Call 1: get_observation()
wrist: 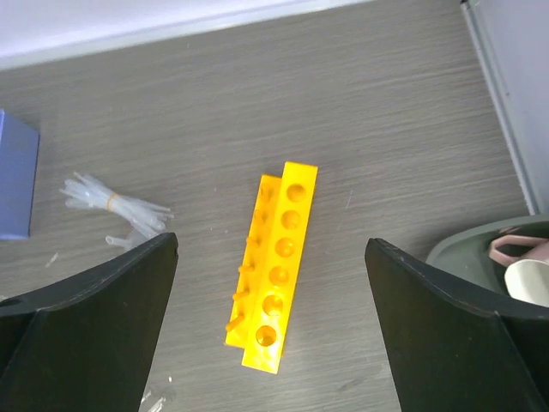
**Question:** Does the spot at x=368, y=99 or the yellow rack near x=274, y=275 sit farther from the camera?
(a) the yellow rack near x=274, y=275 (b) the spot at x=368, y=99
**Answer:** b

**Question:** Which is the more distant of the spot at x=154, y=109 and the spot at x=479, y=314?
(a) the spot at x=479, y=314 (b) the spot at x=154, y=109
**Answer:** b

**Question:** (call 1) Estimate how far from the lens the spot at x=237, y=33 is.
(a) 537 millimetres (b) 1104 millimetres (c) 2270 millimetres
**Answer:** a

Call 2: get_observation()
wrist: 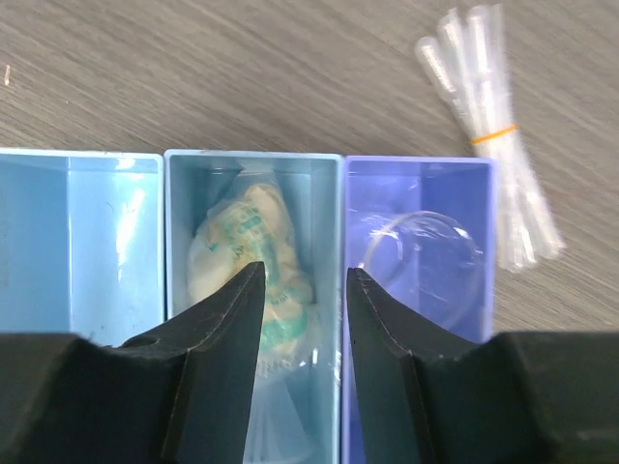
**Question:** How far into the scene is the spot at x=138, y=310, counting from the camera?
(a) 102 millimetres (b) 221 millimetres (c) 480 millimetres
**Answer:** b

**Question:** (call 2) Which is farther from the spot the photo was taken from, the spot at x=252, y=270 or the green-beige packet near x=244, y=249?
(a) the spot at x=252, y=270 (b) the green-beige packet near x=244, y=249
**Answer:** b

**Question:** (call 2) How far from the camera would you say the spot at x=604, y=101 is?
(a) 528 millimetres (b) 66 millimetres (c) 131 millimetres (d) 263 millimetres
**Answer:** d

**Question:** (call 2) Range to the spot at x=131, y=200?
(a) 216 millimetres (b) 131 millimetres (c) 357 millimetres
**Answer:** a

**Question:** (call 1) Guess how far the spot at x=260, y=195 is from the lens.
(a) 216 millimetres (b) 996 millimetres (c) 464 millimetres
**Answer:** c

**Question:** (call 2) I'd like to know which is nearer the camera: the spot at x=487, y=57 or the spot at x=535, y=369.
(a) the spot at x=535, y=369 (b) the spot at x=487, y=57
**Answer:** a

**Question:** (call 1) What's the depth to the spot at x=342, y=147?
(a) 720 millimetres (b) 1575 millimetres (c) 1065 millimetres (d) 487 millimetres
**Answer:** d

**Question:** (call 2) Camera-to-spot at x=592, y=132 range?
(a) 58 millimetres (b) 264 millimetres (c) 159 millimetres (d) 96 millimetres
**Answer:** b

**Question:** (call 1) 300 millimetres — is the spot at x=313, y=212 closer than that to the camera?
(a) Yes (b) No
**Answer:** b

